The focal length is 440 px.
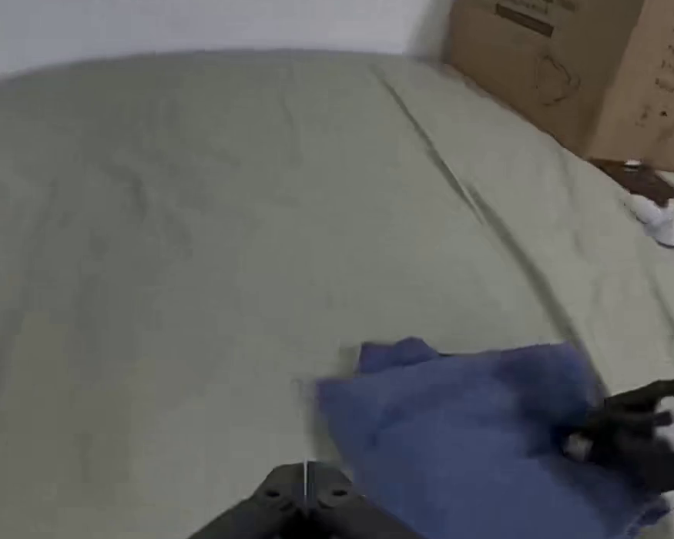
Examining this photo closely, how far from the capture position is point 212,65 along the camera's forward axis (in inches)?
34.45

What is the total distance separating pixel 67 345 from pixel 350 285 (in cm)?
25.5

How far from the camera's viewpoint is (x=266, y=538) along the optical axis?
7.3 cm

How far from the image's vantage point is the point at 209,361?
0.32 metres

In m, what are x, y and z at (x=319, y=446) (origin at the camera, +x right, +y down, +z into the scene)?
(-0.011, 0.120, 0.282)

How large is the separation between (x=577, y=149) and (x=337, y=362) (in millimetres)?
772

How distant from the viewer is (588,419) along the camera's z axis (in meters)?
0.29

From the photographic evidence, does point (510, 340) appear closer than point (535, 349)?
No

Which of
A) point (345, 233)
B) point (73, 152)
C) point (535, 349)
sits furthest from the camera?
point (73, 152)

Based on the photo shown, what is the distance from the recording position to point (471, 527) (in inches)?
9.32

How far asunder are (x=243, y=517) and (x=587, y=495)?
0.28 m

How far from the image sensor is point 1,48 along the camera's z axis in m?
0.75

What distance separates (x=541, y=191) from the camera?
0.64 m

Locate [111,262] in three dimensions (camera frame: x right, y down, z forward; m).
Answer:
(-0.214, -0.008, 0.380)

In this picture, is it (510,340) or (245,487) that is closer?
(245,487)

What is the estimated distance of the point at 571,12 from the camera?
0.75 meters

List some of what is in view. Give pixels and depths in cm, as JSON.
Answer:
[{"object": "cardboard box", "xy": [596, 31], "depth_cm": 70.6}]

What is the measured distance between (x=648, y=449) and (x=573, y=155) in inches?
28.53
